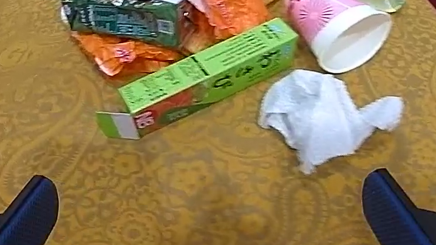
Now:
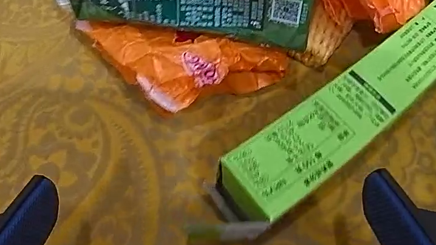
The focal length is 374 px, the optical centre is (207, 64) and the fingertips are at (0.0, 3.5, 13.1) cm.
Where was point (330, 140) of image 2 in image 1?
[168, 84]
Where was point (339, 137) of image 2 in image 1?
[173, 83]
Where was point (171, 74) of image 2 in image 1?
[109, 56]
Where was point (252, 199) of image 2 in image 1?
[127, 105]
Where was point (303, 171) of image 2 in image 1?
[151, 95]
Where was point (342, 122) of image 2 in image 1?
[177, 77]
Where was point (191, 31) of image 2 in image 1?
[123, 36]
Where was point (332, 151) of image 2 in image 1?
[167, 89]
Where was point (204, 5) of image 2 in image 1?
[128, 23]
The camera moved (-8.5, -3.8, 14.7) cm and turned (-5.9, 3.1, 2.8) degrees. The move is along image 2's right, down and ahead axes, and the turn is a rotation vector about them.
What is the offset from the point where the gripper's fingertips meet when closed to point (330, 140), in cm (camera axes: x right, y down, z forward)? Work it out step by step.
Same point in image 1: (168, 84)
Lens distortion: small
Without the rotation = (168, 84) rotated by (5.9, -3.1, -2.8) degrees = (148, 48)
Parallax in x = 148 - 330 = -182 px
Pixels from centre = 148 - 207 = -59 px
Depth = (focal length * move right - pixels from centre * move ahead) / parallax = (374 * (-8.5) - (-59) * 14.7) / (-182) = (-3179 - (-867.3)) / (-182) = -2311.7 / (-182) = 12.7 cm
Right of the camera: about 4.4 cm
Down from the camera: about 2.7 cm
Offset = (right, down, depth) - fingertips = (4.4, 2.7, 12.7) - (0.0, 3.5, 13.1) = (4.4, -0.8, -0.4) cm
Between the fingers? maybe
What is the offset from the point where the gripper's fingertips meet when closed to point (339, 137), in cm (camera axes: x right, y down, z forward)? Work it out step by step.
Same point in image 1: (173, 83)
Lens distortion: noticeable, but triangulation still works here
Without the rotation = (173, 83) rotated by (5.9, -3.1, -2.8) degrees = (153, 47)
Parallax in x = 153 - 339 = -186 px
Pixels from centre = 153 - 207 = -54 px
Depth = (focal length * move right - pixels from centre * move ahead) / parallax = (374 * (-8.5) - (-54) * 14.7) / (-186) = (-3179 - (-793.8)) / (-186) = -2385.2 / (-186) = 12.8 cm
Right of the camera: about 4.8 cm
Down from the camera: about 2.7 cm
Offset = (right, down, depth) - fingertips = (4.8, 2.7, 12.8) - (0.0, 3.5, 13.1) = (4.8, -0.8, -0.3) cm
Between the fingers? maybe
